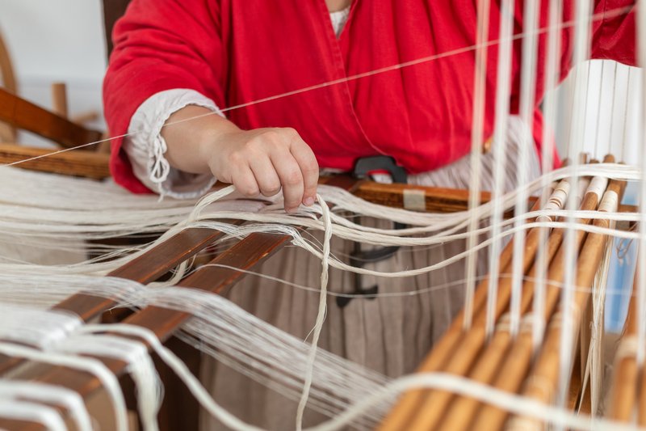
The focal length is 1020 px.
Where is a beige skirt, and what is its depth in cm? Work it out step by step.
Location: (361, 319)
Edge pixels: (203, 418), (538, 171)
Apparent size = sqrt((538 - 203)^2 + (418 - 171)^2) = 416 px
True size: about 52.3 cm
Distance from the camera = focal length * true size / apparent size = 1020 * 52.3 / 416 = 128.2 cm
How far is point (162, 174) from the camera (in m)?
1.139
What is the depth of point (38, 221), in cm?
111.2
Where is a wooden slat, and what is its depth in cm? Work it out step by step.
Location: (430, 196)
Edge pixels: (356, 191), (532, 204)
Apparent size = sqrt((532 - 356)^2 + (204 - 191)^2) = 176 px
True size: about 19.9 cm
Distance from the camera = focal length * true size / apparent size = 1020 * 19.9 / 176 = 115.3 cm
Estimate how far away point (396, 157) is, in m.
1.216
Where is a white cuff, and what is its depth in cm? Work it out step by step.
Location: (156, 147)
Edge pixels: (160, 91), (168, 196)
Apparent size = sqrt((168 - 160)^2 + (196 - 91)^2) = 105 px
True size: about 11.6 cm
Distance from the camera = focal length * true size / apparent size = 1020 * 11.6 / 105 = 112.7 cm
